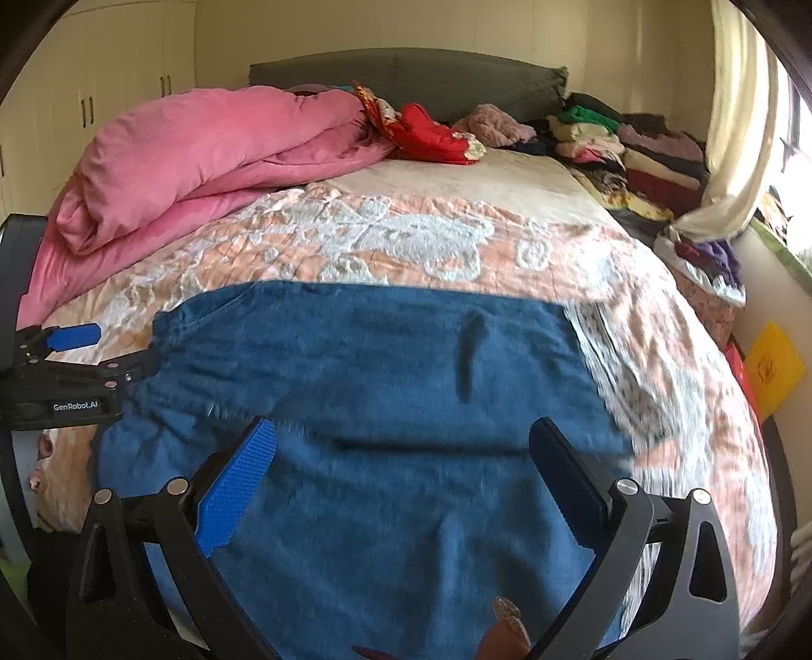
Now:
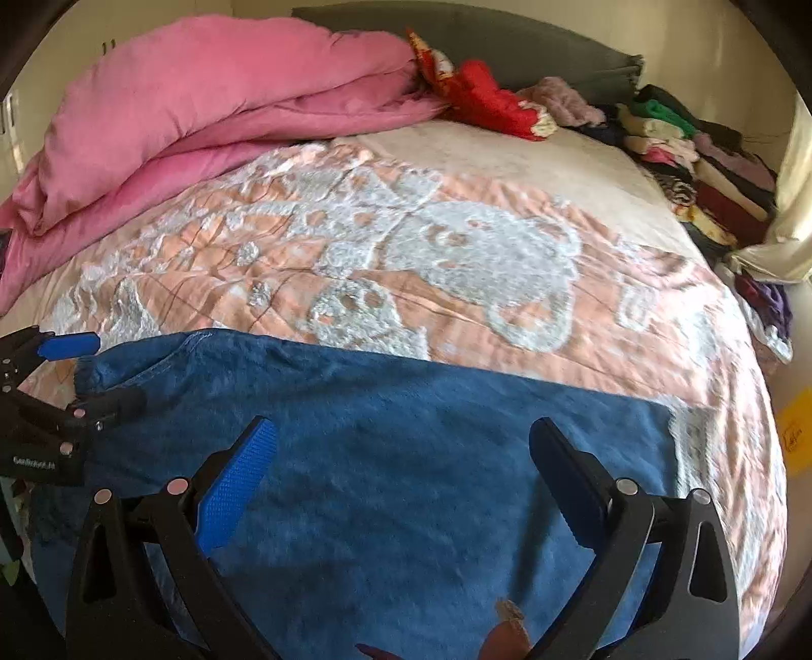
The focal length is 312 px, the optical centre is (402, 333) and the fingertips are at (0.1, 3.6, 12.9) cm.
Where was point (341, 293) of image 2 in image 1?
[336, 264]
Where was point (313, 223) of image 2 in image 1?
[309, 236]
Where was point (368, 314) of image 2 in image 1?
[353, 273]
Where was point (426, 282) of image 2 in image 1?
[385, 254]
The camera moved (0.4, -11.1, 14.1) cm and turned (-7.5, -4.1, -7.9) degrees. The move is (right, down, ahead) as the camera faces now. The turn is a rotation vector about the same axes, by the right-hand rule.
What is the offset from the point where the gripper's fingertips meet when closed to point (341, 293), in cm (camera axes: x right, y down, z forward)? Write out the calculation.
Match in image 1: (336, 264)
Lens distortion: small
Corrected for the turn = (336, 264) rotated by (7.5, 4.1, 7.9) degrees = (370, 214)
Parallax in y = 214 - 293 = -79 px
Pixels from centre = 214 - 333 = -119 px
Depth = (focal length * move down - pixels from centre * move ahead) / parallax = (312 * (-11.1) - (-119) * 14.1) / (-79) = (-3463.2 - (-1677.9)) / (-79) = -1785.3 / (-79) = 22.6 cm
Right of the camera: about -4.5 cm
Down from the camera: about -3.0 cm
Offset = (right, down, depth) - fingertips = (-4.5, -3.0, 22.6) - (0.1, 3.6, 12.9) = (-4.6, -6.6, 9.7) cm
Would closing now pinch that exact spot? no
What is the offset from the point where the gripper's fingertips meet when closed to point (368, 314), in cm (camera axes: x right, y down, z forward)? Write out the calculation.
Match in image 1: (353, 273)
Lens distortion: small
Corrected for the turn = (353, 273) rotated by (7.5, 4.1, 7.9) degrees = (386, 225)
Parallax in y = 225 - 314 = -89 px
Pixels from centre = 225 - 333 = -108 px
Depth = (focal length * move down - pixels from centre * move ahead) / parallax = (312 * (-11.1) - (-108) * 14.1) / (-89) = (-3463.2 - (-1522.8)) / (-89) = -1940.4 / (-89) = 21.8 cm
Right of the camera = (x - centre x) * depth / focal length = (368 - 402) * 21.8 / 312 = -2.4 cm
Down from the camera = (y - centre y) * depth / focal length = (314 - 333) * 21.8 / 312 = -1.3 cm
Offset = (right, down, depth) - fingertips = (-2.4, -1.3, 21.8) - (0.1, 3.6, 12.9) = (-2.5, -4.9, 8.9) cm
Would closing now pinch that exact spot? no
